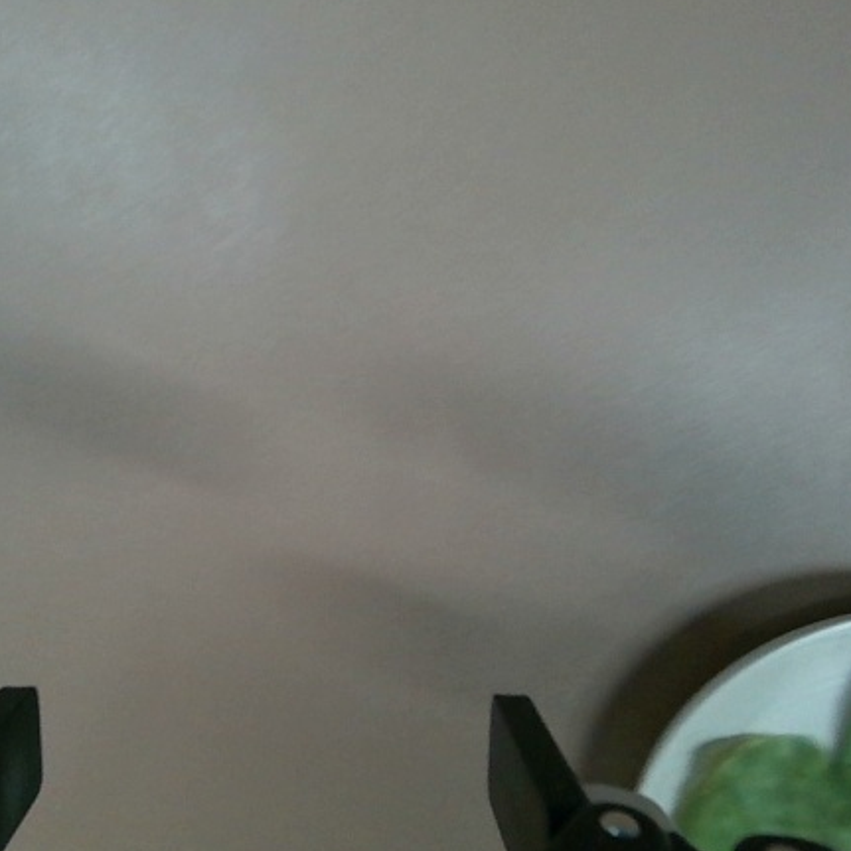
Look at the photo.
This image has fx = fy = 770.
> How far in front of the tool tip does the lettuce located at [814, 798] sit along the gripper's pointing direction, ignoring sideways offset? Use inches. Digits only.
4.8
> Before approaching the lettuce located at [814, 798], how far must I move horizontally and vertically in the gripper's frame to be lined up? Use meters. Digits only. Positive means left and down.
-0.204, 0.087
